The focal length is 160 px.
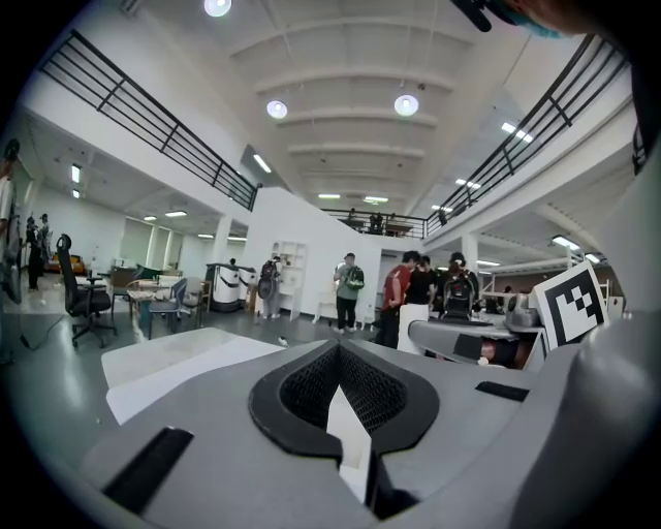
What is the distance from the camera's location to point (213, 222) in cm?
488.6

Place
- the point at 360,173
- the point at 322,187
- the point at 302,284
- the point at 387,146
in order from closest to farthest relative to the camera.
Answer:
the point at 302,284 < the point at 387,146 < the point at 360,173 < the point at 322,187

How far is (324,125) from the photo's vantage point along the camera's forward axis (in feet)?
14.801

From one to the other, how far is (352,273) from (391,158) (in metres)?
5.344

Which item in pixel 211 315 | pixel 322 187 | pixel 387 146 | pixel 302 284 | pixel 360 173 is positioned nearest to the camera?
pixel 211 315

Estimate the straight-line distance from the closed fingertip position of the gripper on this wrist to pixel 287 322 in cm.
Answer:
360.8

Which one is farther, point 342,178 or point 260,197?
point 342,178

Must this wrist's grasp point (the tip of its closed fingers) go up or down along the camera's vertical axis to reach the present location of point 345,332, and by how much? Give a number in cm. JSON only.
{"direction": "down", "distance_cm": 147.5}

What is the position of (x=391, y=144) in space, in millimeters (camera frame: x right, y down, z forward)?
(2207, -4573, 4883)

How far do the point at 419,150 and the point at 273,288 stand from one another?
7012mm

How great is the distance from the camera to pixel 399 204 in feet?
27.186

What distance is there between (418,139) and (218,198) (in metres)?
6.757

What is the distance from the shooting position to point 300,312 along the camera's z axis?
13.211 ft

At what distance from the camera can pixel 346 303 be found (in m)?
3.513

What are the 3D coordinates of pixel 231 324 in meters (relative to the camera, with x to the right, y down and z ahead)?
(-1.911, 1.143, 2.518)

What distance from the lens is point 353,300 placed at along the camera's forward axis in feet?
11.520

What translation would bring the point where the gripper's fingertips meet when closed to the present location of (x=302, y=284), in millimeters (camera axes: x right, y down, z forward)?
(-845, 490, 3935)

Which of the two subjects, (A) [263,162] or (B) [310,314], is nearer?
(B) [310,314]

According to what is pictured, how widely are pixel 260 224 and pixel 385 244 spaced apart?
4.180 metres

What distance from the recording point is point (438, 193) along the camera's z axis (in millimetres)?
6481

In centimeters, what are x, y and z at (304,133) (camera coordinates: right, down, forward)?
(-114.6, -503.5, 494.2)

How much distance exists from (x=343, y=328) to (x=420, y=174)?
6.628 metres

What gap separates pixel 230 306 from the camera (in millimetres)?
3108

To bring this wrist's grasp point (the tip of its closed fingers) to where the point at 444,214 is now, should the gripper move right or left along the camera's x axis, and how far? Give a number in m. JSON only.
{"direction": "right", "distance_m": 3.681}

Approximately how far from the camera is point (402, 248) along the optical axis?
17.270 feet

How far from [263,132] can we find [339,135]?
9.021 feet

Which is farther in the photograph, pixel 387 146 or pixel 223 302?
pixel 387 146
